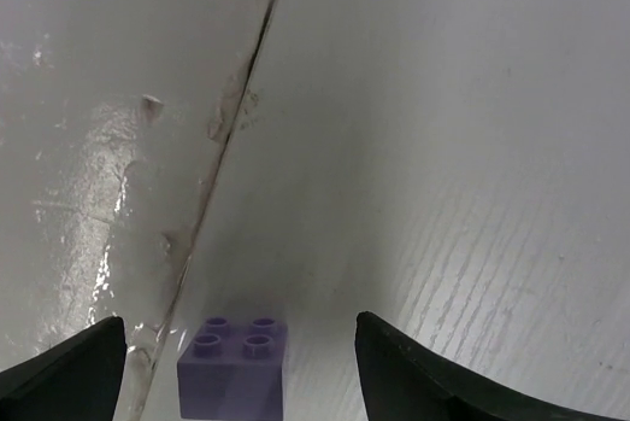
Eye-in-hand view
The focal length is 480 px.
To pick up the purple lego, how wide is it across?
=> around 3.1 cm
